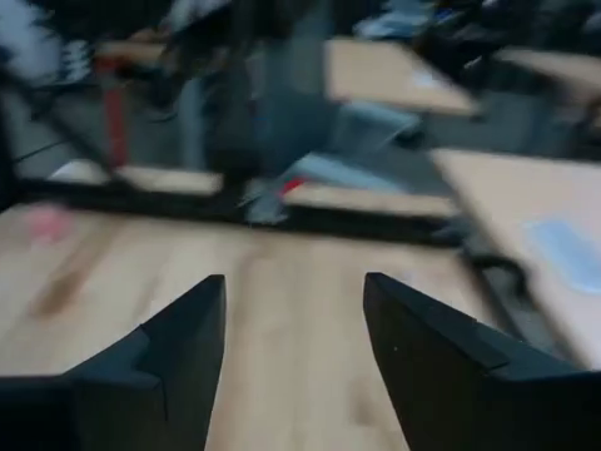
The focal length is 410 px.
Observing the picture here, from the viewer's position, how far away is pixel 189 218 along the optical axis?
0.644 m

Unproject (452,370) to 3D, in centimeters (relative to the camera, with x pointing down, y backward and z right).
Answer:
(2.5, -7.2, 2.6)

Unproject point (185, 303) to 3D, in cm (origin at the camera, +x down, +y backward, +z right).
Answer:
(1.6, -8.5, -2.4)

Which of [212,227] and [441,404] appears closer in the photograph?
[441,404]

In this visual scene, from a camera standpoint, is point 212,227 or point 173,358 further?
point 212,227

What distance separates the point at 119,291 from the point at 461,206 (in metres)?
0.645

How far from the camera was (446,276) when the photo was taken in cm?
60.1

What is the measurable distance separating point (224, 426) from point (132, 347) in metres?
0.336

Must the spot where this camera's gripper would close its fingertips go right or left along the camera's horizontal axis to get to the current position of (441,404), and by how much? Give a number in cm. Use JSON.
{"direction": "right", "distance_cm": 2.3}

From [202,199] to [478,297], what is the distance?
0.434 m

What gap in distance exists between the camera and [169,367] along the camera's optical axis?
2.37 inches

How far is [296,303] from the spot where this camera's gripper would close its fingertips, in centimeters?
40.9

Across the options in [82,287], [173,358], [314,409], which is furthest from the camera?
[82,287]

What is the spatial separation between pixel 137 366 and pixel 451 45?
448.2 centimetres

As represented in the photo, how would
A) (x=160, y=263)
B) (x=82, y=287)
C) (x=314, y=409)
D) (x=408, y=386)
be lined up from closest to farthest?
1. (x=408, y=386)
2. (x=314, y=409)
3. (x=82, y=287)
4. (x=160, y=263)

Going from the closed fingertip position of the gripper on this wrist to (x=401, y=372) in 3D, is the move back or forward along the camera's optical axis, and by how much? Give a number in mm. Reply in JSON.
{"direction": "back", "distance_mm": 20}

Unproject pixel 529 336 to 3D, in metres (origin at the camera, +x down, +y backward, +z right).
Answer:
(0.129, -0.497, 0.264)

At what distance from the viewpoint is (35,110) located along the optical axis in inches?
21.78

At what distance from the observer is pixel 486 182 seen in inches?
36.23

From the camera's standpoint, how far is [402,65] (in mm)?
2347

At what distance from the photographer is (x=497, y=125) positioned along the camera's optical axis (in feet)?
11.529

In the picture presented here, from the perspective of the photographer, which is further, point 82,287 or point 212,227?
point 212,227

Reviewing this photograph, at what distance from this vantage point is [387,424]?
0.385 metres

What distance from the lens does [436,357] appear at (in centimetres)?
7.6

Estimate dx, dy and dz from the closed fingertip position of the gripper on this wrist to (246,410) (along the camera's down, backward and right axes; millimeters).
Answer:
(153, -267, -53)

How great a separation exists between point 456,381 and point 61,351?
441 millimetres

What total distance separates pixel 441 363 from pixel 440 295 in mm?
519
